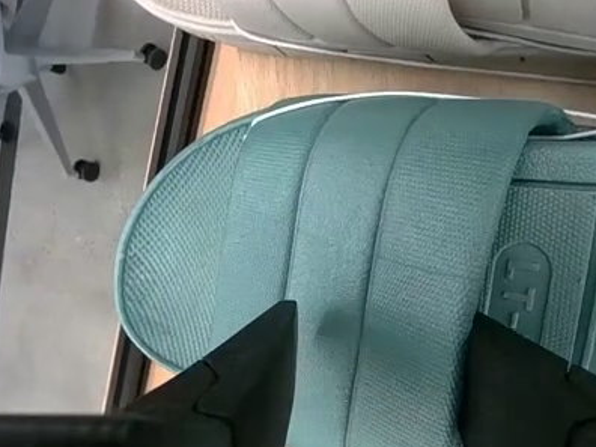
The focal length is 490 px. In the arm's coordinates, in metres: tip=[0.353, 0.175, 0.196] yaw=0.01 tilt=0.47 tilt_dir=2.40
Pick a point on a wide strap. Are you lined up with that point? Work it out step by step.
Wide strap: pixel (386, 220)
Spot straight below the gripper: (372, 323)
Offset right in the picture ≈ 0.004 m
Offset up in the picture ≈ 0.023 m
Picture right, in the arm's axes = (cos(yaw), sin(yaw)) = (cos(0.01), sin(0.01)) = (1.000, 0.010)
Picture up, in the arm's axes = (-sin(yaw), cos(yaw)) = (-0.010, 1.000)
Move = offset right × picture right + offset up × picture up = 0.004 × (1.000, 0.010) + 0.023 × (-0.010, 1.000) = (0.004, 0.023) m
New position = tip + move = (0.353, 0.175) + (0.004, 0.023) = (0.357, 0.198) m
Distance to move = √(0.004² + 0.023²) = 0.023 m
Lined up (within 0.02 m)? 0.023 ≥ 0.02, so no
